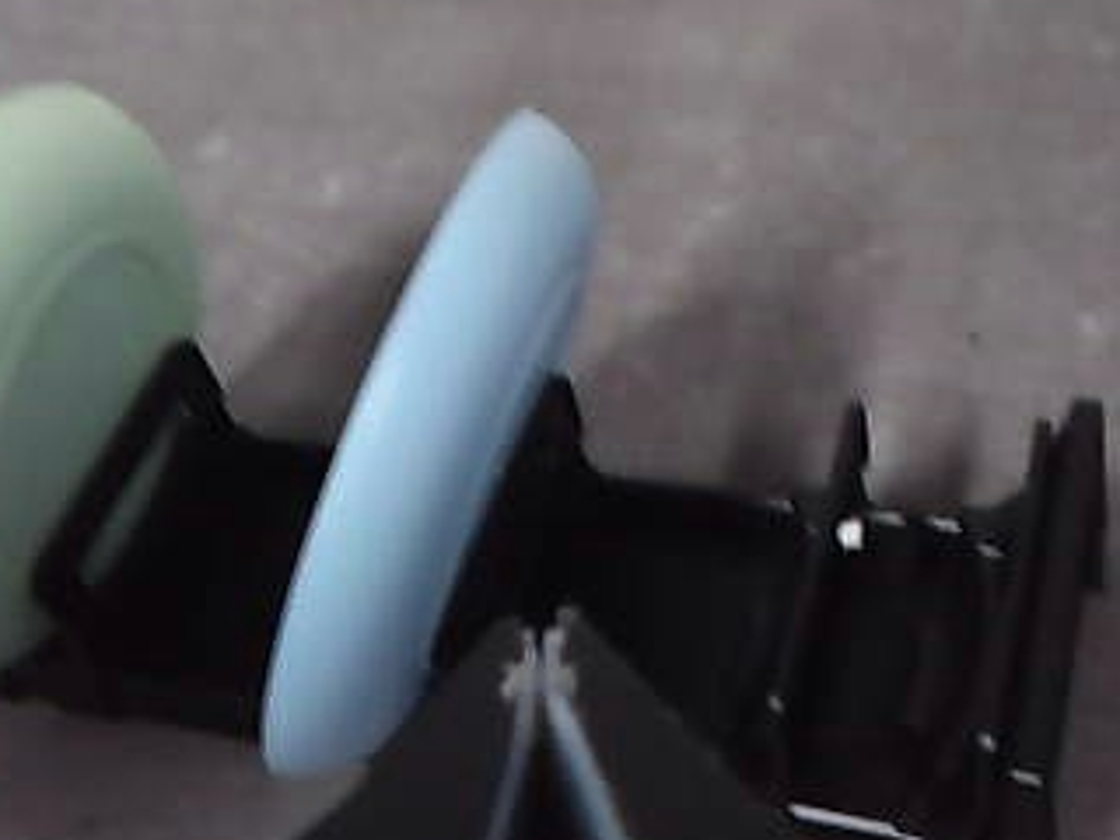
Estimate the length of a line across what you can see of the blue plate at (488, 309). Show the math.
True span ≈ 18.1 cm
Edge pixels: (294, 770), (561, 135)
Span in the image = sqrt((561 - 294)^2 + (770 - 135)^2) = 689 px
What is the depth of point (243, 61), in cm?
80.8
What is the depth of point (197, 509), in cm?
58.0
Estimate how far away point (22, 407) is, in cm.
46.7
